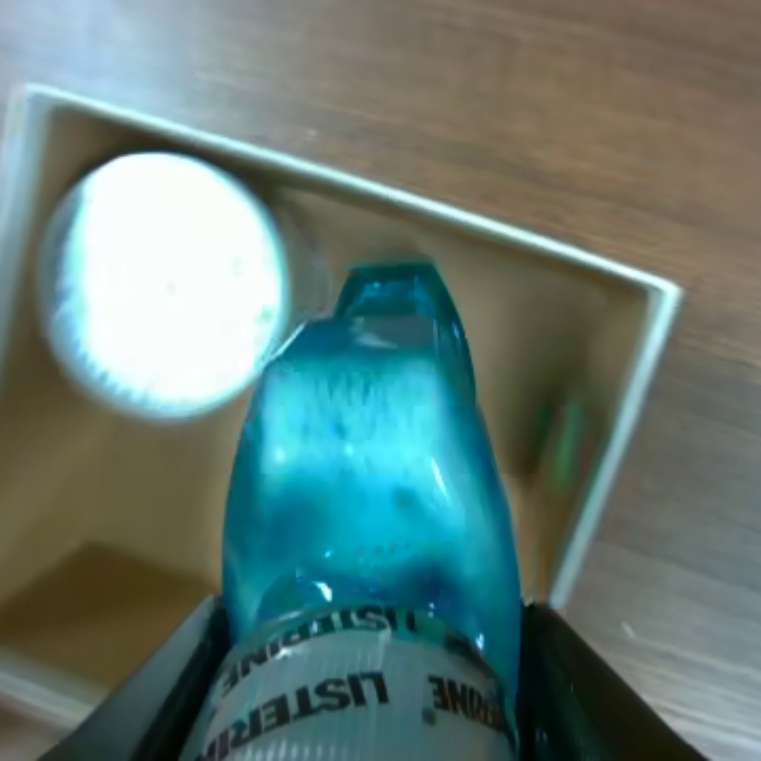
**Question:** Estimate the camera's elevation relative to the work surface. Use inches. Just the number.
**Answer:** 11.3

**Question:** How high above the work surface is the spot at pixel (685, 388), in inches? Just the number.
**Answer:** 0.0

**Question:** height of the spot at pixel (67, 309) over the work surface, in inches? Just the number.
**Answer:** 3.3

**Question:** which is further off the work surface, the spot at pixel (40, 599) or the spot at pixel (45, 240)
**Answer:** spot at pixel (45, 240)

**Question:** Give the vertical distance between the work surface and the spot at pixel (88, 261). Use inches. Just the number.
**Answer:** 3.3

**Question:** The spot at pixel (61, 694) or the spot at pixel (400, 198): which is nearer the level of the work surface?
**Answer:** spot at pixel (400, 198)

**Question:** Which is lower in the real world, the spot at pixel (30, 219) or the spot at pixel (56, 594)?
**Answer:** spot at pixel (56, 594)

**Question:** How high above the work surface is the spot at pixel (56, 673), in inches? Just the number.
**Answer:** 2.8

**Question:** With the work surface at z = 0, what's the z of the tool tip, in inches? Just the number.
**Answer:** 7.9

